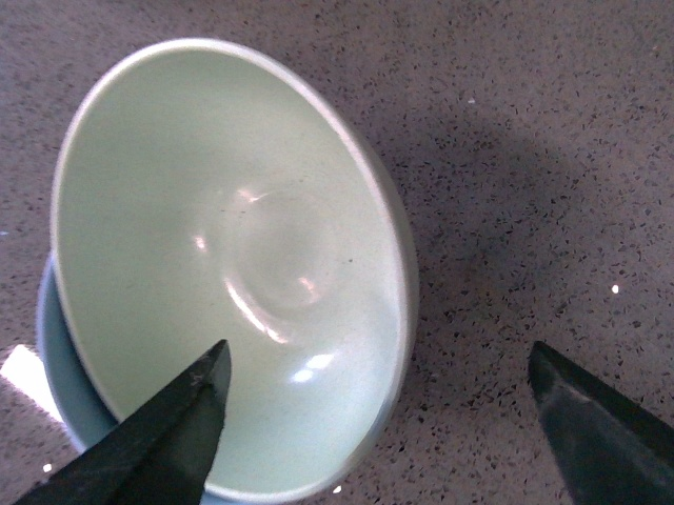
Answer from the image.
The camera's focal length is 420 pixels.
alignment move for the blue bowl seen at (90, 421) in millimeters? 93 millimeters to the left; 50 millimeters down
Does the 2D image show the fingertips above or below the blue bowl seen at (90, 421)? above
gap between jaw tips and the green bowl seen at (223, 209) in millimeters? 110 millimeters
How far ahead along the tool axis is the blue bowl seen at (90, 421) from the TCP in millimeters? 19 millimeters
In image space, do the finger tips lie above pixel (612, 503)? yes
